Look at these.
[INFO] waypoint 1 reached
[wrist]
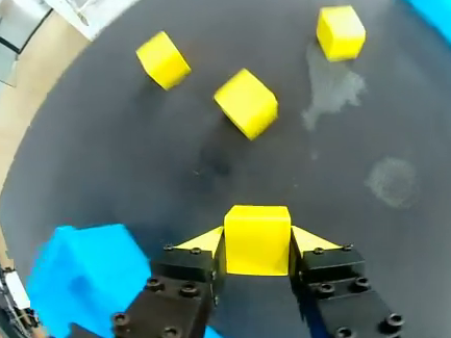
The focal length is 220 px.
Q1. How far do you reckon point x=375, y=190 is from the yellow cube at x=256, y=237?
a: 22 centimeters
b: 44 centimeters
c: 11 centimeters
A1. c

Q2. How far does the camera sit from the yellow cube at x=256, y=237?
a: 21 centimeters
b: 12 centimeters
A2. b

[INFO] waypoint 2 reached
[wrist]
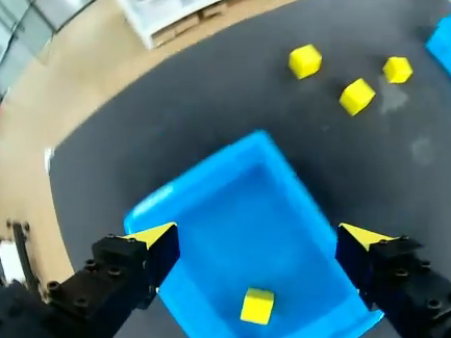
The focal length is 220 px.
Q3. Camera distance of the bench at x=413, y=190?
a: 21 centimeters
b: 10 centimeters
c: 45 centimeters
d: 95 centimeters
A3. a

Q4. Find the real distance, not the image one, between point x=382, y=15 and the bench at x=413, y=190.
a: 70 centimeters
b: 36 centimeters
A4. b

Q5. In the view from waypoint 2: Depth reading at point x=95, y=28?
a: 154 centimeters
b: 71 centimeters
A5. a

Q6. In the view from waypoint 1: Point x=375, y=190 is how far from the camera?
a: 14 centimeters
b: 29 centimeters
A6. a

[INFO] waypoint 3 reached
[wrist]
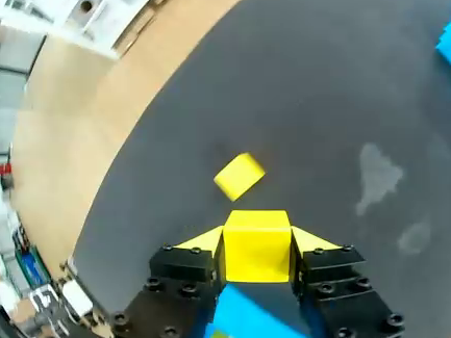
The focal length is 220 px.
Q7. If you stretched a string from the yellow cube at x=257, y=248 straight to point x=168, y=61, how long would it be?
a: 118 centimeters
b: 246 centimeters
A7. a

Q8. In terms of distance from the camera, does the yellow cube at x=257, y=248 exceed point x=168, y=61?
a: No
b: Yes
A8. a

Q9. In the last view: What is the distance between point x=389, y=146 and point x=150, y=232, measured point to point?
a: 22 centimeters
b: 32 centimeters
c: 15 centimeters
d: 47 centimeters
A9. b

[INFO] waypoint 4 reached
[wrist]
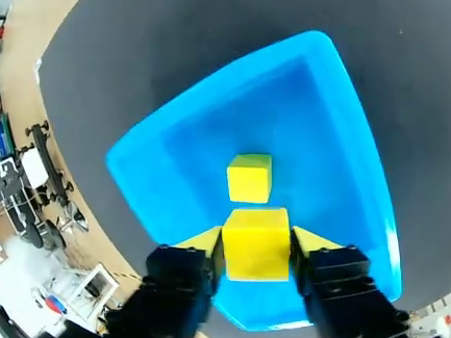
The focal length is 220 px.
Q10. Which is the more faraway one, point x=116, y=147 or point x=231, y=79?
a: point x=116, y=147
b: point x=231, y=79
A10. a

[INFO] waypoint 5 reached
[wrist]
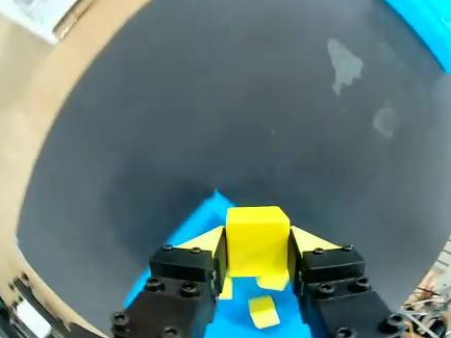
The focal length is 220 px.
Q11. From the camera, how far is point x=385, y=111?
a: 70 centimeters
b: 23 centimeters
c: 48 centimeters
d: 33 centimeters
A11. b

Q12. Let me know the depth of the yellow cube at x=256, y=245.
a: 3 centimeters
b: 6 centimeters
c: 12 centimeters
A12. c

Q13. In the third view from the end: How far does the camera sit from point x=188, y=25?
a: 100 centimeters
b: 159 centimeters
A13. a

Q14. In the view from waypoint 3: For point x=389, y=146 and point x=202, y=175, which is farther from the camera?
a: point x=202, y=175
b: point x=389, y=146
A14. a

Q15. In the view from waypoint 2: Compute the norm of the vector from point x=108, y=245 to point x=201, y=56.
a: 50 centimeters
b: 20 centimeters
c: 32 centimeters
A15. c

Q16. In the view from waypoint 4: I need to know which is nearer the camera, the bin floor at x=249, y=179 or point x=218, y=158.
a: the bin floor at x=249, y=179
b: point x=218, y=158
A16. a

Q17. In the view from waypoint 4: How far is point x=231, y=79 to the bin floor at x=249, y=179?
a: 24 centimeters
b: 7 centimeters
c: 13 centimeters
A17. b

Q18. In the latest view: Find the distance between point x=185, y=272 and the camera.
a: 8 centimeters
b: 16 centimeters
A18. a

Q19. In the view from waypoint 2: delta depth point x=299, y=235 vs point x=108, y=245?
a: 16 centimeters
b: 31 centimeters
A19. a

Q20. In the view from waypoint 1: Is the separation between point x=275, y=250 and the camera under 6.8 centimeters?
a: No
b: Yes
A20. a

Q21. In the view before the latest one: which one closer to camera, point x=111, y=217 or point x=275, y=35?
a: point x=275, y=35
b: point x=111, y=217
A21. a

